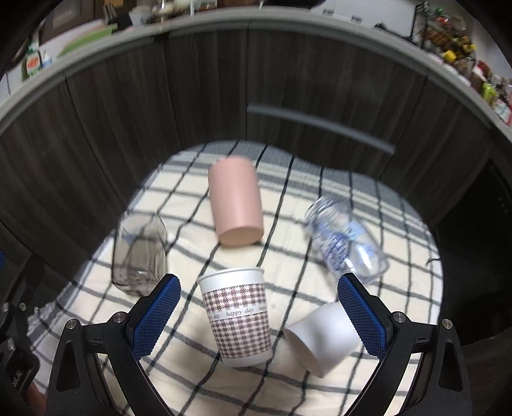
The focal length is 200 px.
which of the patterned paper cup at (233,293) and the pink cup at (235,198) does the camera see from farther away pink cup
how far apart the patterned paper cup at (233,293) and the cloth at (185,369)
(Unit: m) 0.123
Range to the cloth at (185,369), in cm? 16.7
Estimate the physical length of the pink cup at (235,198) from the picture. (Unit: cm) 12.1
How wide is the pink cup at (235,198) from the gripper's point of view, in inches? 2.6
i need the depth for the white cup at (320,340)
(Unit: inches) 5.7
